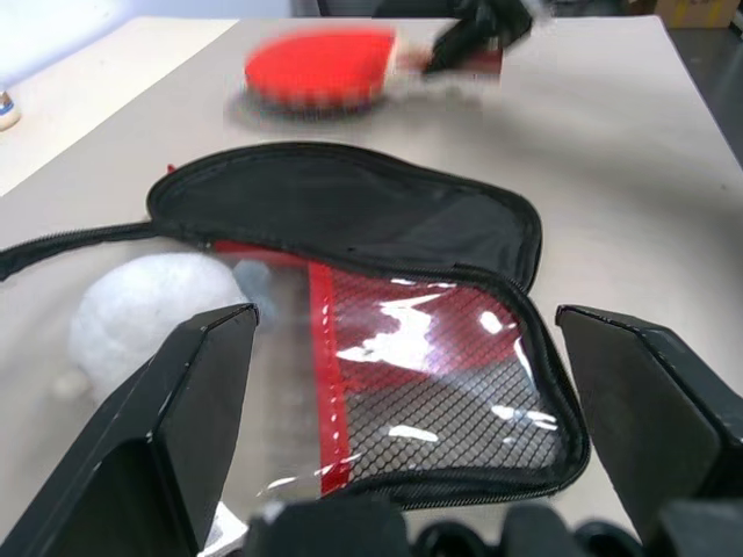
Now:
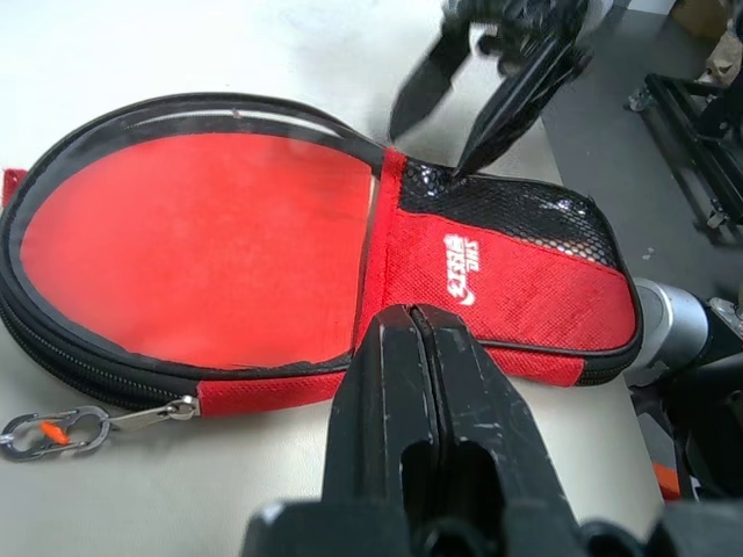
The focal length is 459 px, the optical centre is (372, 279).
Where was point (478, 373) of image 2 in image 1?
on the gripper
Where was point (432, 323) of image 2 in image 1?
on the gripper
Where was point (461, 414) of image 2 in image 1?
on the gripper
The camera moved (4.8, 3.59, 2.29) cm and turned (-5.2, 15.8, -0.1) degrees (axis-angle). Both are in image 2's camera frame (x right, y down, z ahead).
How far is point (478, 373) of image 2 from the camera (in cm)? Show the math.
Match in image 1: it moves with the camera, so can't triangulate
Depth ≈ 7.0 cm
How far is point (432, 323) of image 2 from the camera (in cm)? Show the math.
Match in image 1: it moves with the camera, so can't triangulate
Depth ≈ 8.1 cm
